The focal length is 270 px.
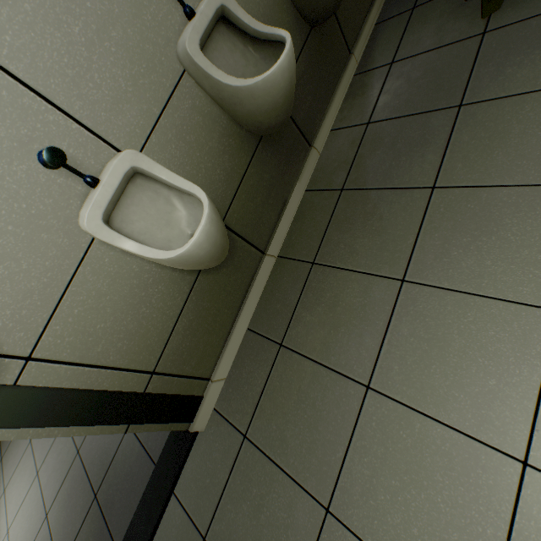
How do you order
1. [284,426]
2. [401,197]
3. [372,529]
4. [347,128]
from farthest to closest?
[347,128]
[401,197]
[284,426]
[372,529]

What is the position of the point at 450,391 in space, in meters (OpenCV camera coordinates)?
(0.66, 0.45, 1.00)

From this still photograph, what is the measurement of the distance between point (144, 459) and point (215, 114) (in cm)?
212

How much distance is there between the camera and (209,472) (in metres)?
1.46

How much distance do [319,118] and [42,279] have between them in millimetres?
1817

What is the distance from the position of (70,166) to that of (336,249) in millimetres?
1233

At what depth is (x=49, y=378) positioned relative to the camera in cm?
100

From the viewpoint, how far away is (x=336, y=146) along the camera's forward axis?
6.04 ft

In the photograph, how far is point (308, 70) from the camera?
1698mm

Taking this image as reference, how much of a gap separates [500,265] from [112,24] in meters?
1.69

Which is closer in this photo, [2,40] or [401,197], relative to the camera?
[2,40]

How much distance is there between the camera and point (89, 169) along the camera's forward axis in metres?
0.98

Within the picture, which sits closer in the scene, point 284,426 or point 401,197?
point 284,426

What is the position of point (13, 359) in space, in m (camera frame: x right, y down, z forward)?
(-0.87, 0.30, 0.92)

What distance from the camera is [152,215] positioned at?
1.13 meters

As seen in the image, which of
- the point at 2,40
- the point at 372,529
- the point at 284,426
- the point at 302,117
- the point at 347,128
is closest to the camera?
the point at 2,40

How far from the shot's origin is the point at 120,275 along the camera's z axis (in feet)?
3.67

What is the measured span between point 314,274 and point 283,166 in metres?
0.71

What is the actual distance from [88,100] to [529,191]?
67.3 inches

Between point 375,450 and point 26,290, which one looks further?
point 375,450

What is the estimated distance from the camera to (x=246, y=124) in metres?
1.38

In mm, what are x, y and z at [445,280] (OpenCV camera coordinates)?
(741, 41, 1148)

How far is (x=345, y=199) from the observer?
5.33 feet
